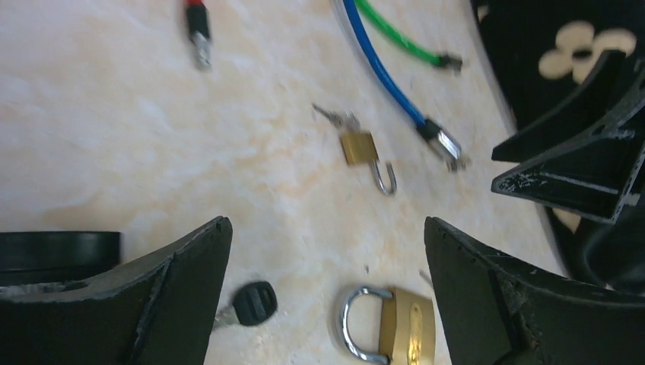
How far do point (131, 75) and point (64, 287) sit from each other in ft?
0.591

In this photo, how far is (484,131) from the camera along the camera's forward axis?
51.9 centimetres

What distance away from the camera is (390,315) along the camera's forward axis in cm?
26.8

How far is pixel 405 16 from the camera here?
1.577 ft

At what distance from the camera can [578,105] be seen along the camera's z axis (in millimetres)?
273

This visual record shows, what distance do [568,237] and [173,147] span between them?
59.4 centimetres

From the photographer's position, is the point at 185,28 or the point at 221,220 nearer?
the point at 221,220

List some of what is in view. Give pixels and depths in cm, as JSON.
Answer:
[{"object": "black-headed key", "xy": [251, 303], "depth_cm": 20.7}, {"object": "large brass padlock", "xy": [397, 325], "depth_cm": 26.1}, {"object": "small brass padlock", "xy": [359, 147], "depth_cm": 31.3}]

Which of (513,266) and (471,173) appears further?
(471,173)

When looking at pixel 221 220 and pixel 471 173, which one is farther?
pixel 471 173

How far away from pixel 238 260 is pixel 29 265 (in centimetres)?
10.7

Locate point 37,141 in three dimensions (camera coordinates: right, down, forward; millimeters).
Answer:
(-155, -22, 173)

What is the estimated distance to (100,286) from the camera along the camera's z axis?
7.3cm

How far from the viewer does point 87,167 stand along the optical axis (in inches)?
7.20

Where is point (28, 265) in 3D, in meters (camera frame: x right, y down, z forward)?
(-0.126, 0.035, 0.137)

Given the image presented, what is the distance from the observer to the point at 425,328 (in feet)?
0.918

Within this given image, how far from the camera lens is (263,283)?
21.7 cm

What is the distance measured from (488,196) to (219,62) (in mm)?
386
